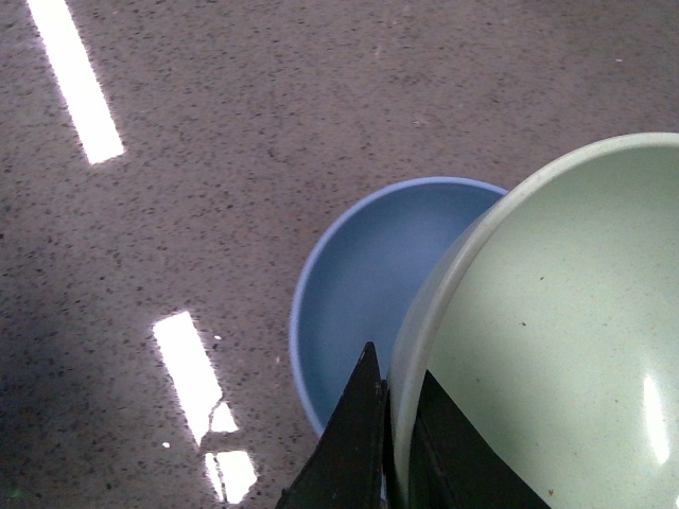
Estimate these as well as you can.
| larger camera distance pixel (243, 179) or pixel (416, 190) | pixel (243, 179) |
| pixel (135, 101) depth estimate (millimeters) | 243 |
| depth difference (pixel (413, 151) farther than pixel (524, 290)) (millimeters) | 129 |
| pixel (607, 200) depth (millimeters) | 114 |
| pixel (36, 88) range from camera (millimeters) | 240 |
